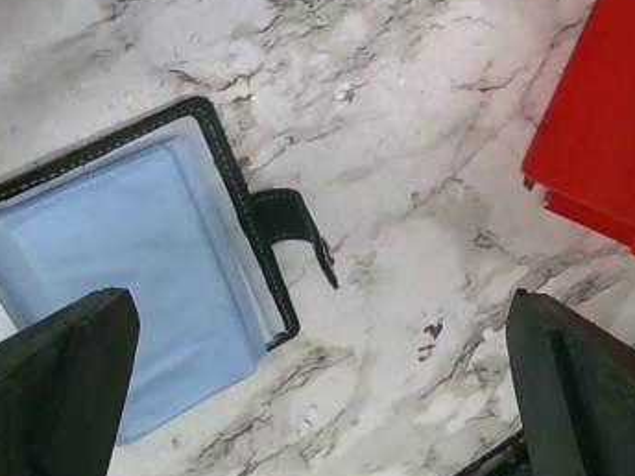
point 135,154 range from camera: 22.7 cm.
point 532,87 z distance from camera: 29.8 cm.
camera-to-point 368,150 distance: 27.4 cm.
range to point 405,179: 28.6 cm.
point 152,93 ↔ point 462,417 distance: 22.3 cm.
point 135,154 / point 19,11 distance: 5.2 cm.
